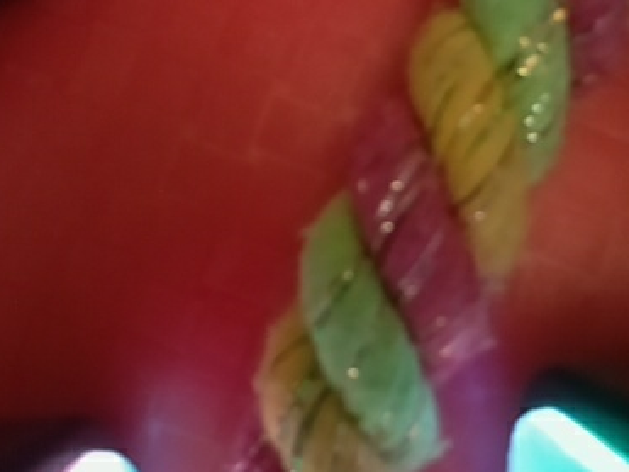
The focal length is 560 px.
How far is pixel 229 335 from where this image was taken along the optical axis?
2.42 inches

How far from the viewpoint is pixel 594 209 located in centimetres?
6.1

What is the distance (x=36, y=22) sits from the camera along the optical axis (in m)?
0.063

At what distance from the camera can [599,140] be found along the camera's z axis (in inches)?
2.39

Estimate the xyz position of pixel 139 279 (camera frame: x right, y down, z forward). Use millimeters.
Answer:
(-19, 5, 62)

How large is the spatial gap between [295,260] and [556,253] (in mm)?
29

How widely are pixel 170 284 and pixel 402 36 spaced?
0.037 meters

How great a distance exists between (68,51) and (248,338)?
0.125ft

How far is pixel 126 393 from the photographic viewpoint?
0.202 ft

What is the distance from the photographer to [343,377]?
47 millimetres

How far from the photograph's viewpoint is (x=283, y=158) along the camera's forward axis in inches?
2.41

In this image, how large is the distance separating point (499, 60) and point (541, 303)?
0.027 meters

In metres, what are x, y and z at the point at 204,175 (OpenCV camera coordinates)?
(-0.012, -0.007, 0.062)

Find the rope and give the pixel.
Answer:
[443, 219]

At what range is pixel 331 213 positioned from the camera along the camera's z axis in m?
0.051
